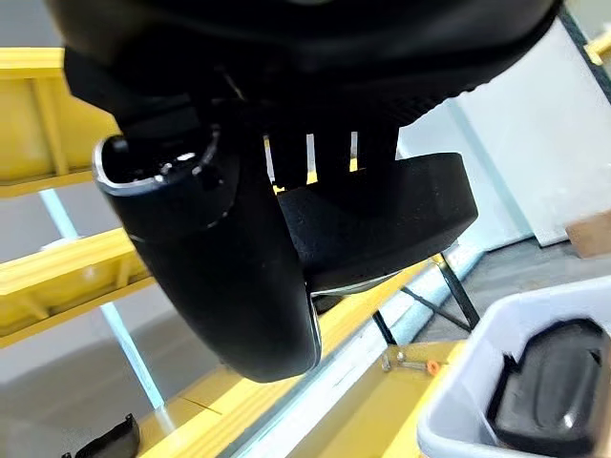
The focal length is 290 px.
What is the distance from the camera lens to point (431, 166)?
86 millimetres

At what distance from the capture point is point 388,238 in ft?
0.260

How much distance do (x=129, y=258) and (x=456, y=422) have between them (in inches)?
23.39

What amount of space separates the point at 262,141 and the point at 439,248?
5.9cm

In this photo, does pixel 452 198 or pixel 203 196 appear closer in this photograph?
pixel 203 196

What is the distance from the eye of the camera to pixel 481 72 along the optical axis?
0.050 metres

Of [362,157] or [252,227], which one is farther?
[362,157]

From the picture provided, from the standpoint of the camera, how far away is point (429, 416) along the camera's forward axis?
1.398 feet

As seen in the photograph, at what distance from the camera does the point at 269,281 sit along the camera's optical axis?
0.213 ft

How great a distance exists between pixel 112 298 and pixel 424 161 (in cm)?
61.7

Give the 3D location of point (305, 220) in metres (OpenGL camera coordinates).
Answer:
(0.000, 0.005, -0.082)

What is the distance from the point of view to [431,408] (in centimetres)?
43.4

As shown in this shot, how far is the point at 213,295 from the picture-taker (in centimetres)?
6.2

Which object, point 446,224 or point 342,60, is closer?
point 342,60

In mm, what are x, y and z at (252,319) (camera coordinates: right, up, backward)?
(-12, -19, -67)

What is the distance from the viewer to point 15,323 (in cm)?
44.2

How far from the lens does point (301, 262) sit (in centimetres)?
7.8

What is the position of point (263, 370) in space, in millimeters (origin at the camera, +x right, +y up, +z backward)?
(-12, -37, -80)

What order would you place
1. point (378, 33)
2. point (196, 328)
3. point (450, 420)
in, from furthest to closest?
1. point (450, 420)
2. point (196, 328)
3. point (378, 33)

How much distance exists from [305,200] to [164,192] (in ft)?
0.137

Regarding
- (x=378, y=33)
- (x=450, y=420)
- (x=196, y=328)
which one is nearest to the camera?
(x=378, y=33)

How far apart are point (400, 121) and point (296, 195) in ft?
0.111

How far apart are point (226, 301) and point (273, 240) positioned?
0.056 ft
